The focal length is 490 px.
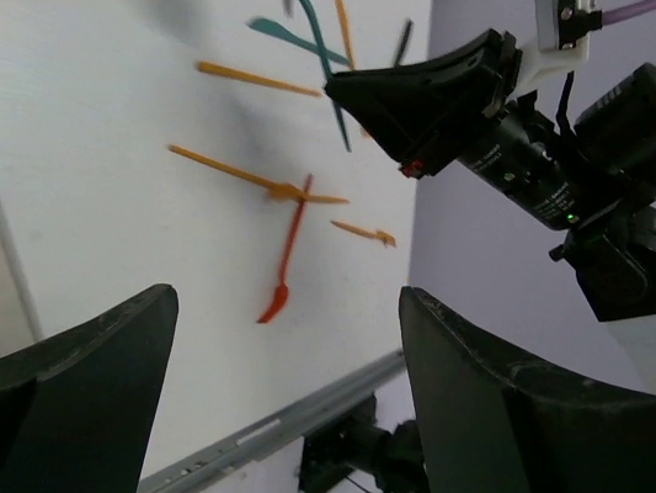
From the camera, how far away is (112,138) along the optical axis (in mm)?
333

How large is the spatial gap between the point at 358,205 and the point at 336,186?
67 mm

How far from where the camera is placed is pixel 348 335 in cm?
68.7

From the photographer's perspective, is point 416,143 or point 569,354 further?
point 569,354

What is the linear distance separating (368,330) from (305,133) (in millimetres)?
336

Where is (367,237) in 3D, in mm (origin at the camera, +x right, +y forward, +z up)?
(56, 699, 13)

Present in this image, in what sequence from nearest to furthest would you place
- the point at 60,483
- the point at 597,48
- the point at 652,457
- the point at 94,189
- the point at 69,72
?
the point at 652,457 < the point at 60,483 < the point at 69,72 < the point at 94,189 < the point at 597,48

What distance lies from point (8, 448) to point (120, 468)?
0.147ft

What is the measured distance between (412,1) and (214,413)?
0.656 metres

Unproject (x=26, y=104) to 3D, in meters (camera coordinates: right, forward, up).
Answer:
(-0.182, 0.280, 0.086)

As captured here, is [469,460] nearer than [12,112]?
Yes

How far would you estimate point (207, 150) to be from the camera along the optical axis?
41.2 cm

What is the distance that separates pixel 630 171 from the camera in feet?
1.064

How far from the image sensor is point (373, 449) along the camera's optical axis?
64.5 centimetres

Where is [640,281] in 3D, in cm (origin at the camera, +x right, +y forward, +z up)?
(21.2, 33.6, -2.4)

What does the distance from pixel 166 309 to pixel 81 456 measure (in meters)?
0.055

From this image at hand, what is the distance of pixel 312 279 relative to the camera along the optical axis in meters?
0.582

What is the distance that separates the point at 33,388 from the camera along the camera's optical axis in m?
0.071

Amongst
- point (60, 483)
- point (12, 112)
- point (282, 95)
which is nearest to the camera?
point (60, 483)

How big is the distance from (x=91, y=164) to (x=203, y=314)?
0.554 ft

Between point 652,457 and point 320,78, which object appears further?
point 320,78

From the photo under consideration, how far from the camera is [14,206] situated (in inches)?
11.07

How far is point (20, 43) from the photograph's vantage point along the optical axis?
0.898 feet
